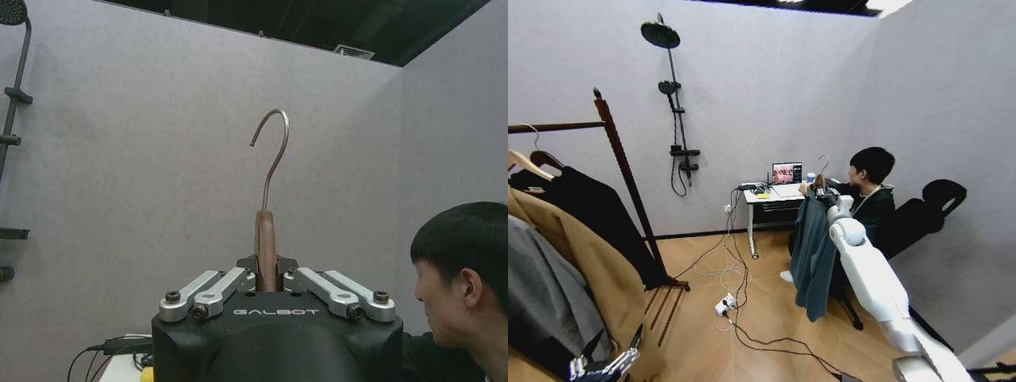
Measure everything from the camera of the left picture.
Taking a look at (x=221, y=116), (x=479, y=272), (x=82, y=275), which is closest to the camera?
(x=479, y=272)

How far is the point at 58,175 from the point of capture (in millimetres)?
1307

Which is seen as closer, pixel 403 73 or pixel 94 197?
pixel 94 197

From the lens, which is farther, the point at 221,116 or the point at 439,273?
the point at 221,116

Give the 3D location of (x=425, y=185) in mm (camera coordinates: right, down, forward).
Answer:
(824, -32, 1449)

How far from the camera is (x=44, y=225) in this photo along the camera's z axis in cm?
127.4

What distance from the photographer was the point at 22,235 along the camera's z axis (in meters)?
1.189

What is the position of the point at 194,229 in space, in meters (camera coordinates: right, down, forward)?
(-0.253, 0.165, 1.395)

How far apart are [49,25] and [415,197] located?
1875mm

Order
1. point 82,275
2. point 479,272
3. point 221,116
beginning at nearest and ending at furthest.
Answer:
1. point 479,272
2. point 82,275
3. point 221,116

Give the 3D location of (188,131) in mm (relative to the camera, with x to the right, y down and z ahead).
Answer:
(-291, -282, 1441)

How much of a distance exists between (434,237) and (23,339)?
147.5 centimetres

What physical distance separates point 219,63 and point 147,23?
1.254ft

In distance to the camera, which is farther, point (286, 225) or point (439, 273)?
point (286, 225)

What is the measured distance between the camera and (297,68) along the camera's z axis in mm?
1595

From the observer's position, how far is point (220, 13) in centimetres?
418.6

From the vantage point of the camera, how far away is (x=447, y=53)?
4.637 feet

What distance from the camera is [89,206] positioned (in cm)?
131.8

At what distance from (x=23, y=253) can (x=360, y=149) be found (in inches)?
63.31

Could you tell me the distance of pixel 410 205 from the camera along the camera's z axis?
154.2 cm

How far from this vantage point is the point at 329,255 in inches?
59.46

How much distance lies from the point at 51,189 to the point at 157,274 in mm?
572

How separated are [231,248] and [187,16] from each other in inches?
127.94
